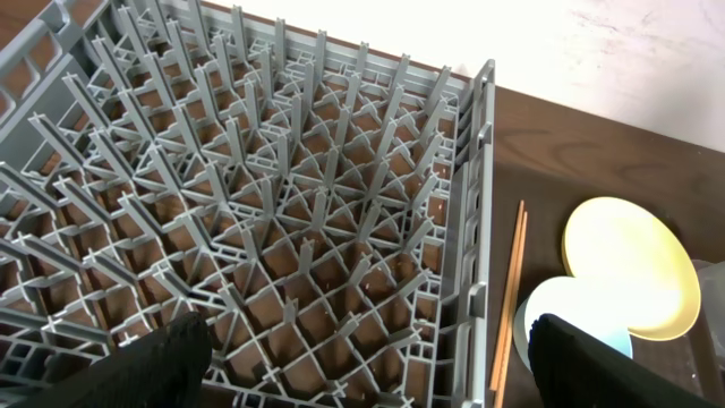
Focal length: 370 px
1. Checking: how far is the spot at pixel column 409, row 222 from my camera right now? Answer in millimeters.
around 435 mm
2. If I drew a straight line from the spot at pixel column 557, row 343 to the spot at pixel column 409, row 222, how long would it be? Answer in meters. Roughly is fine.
around 0.36 m
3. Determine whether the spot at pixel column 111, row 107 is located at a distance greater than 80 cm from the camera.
no
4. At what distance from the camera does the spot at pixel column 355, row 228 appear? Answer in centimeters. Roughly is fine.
around 42 cm
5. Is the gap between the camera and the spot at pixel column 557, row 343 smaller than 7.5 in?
yes
